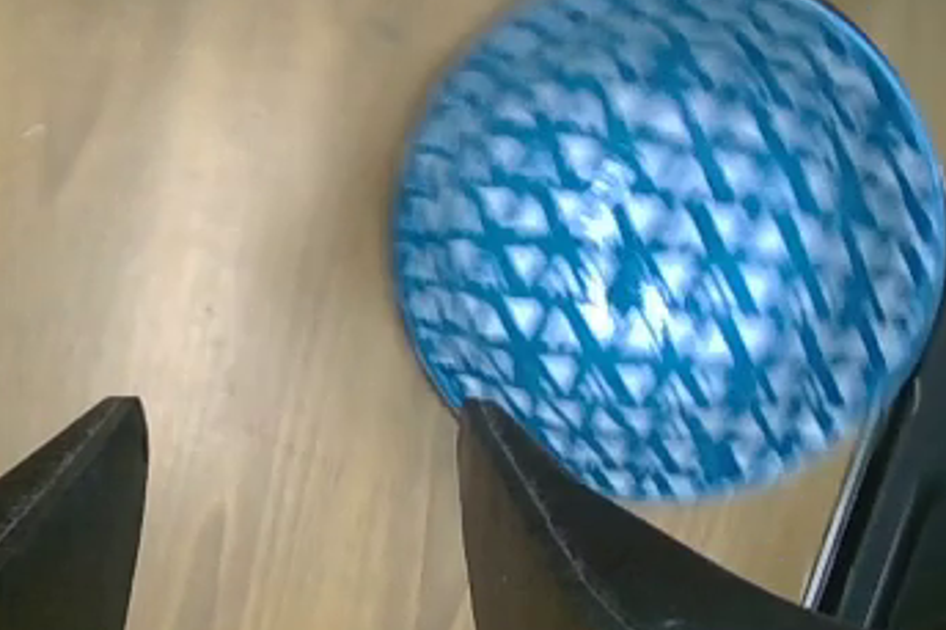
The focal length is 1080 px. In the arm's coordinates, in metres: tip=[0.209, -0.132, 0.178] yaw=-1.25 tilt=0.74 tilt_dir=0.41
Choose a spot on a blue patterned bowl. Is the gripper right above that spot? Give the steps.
Blue patterned bowl: at (672, 226)
Going straight down, the gripper lands at: (370, 276)
Error right in the image ≈ 0.069 m
Error up in the image ≈ 0.020 m
Image right, in the arm's axes = (cos(yaw), sin(yaw)) = (cos(-1.25), sin(-1.25)) = (0.315, -0.949)
Image up, in the arm's axes = (-sin(yaw), cos(yaw)) = (0.949, 0.315)
Move = error right × image right + error up × image up = 0.069 × (0.315, -0.949) + 0.020 × (0.949, 0.315) = (0.041, -0.059) m
New position = tip + move = (0.209, -0.132) + (0.041, -0.059) = (0.250, -0.191) m
Length of the move = √(0.041² + (-0.059)²) = 0.072 m
Lined up (within 0.02 m)? 0.072 ≥ 0.02, so no
